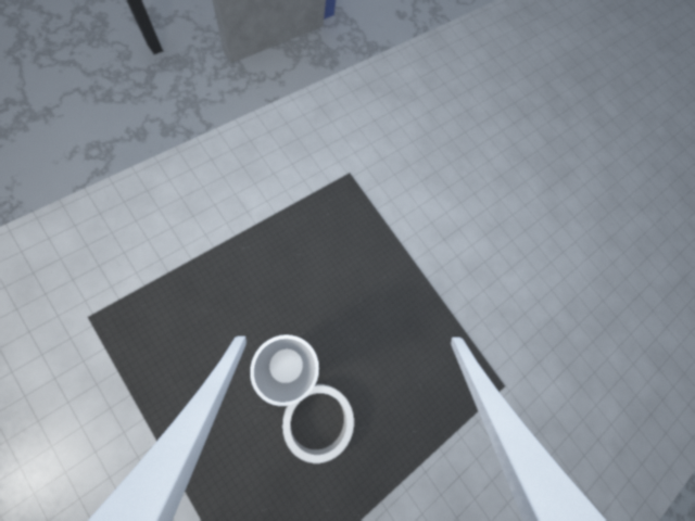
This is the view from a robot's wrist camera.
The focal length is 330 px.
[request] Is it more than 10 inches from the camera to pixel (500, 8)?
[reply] Yes
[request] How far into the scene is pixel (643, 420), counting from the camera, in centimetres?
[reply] Approximately 54.6 centimetres.
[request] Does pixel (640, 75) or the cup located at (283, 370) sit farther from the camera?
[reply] I think pixel (640, 75).
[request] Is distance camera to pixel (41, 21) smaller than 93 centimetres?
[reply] No
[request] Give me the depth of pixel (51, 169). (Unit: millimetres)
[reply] That's 1387 millimetres.
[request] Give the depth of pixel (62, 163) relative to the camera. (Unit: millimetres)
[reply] Somewhere near 1401 millimetres.
